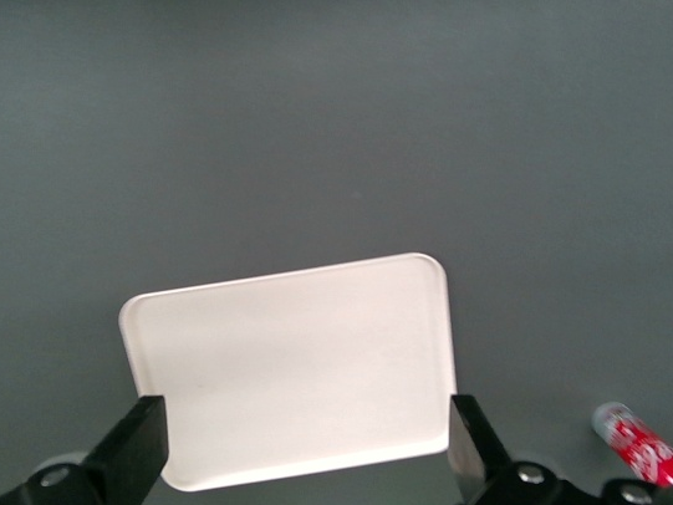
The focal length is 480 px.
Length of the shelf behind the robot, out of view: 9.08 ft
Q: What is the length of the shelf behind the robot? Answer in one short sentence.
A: The shelf behind the robot is 9.08 ft long.
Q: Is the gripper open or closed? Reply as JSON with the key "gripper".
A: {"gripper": "open"}
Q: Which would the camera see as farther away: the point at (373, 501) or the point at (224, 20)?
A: the point at (373, 501)
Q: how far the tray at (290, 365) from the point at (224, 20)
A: 40.0 centimetres
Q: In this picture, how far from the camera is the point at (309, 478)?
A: 63.0 centimetres
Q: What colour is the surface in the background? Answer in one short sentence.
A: The surface is dark grey.
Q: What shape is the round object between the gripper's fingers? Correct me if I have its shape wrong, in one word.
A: Rectangular
